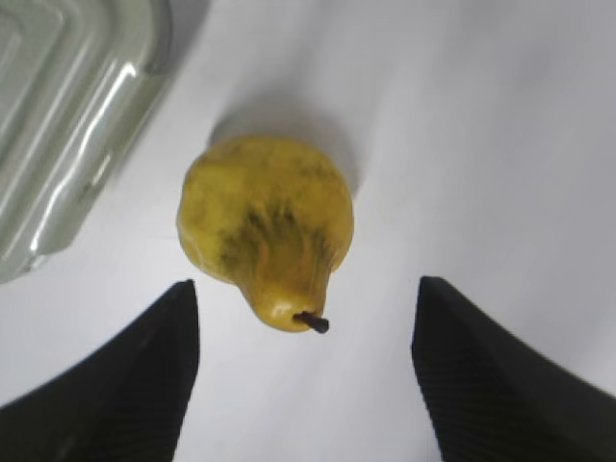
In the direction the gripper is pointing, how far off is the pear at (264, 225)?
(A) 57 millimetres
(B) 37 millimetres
A
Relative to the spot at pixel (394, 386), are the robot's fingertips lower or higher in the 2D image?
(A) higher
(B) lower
A
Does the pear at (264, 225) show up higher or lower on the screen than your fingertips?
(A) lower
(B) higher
B
